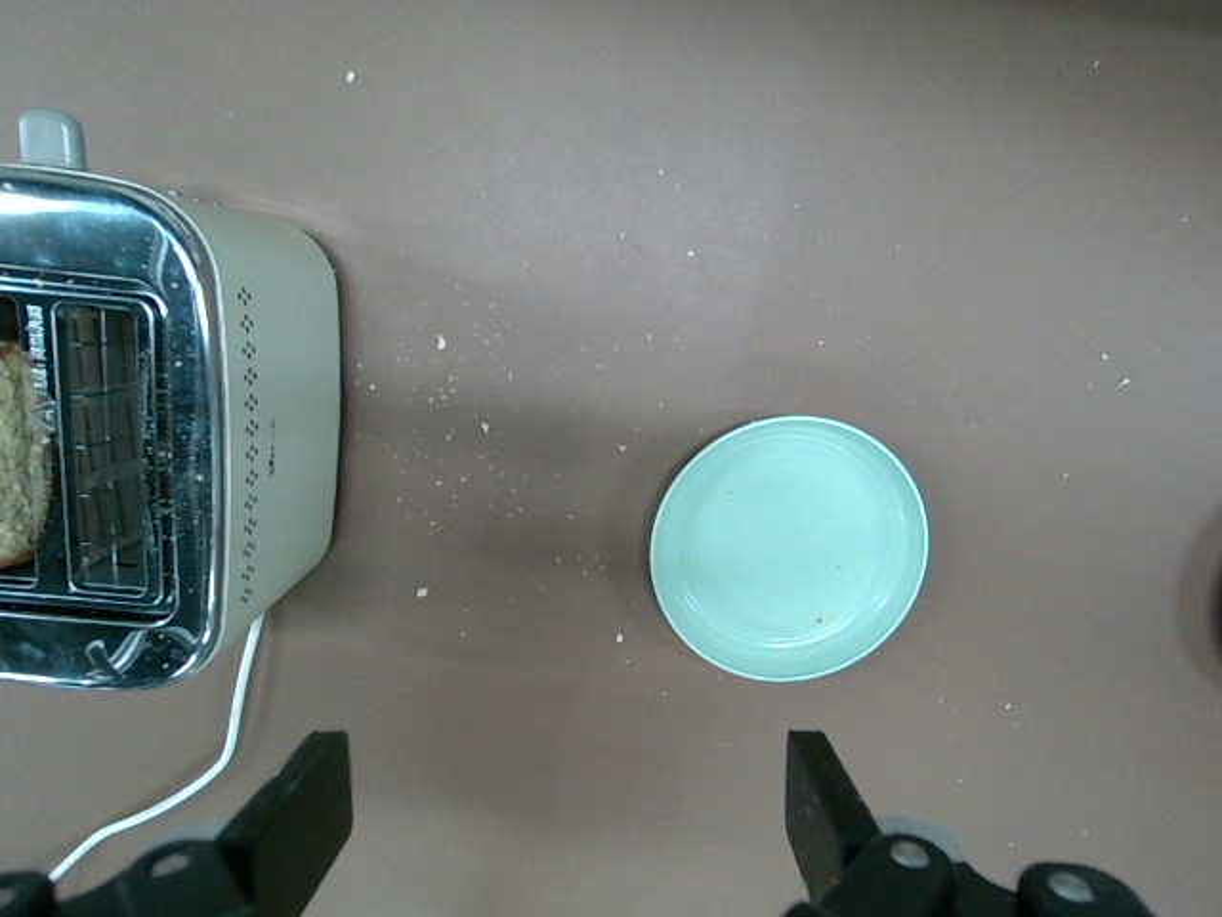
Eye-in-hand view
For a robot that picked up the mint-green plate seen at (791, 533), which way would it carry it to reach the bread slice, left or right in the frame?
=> left
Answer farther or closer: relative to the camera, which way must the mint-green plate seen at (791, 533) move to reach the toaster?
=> closer
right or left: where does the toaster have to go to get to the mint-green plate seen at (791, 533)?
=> right
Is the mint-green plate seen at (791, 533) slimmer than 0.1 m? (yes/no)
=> no
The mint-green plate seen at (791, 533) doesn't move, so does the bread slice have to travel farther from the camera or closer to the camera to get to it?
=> farther
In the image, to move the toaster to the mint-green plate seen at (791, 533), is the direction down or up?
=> down
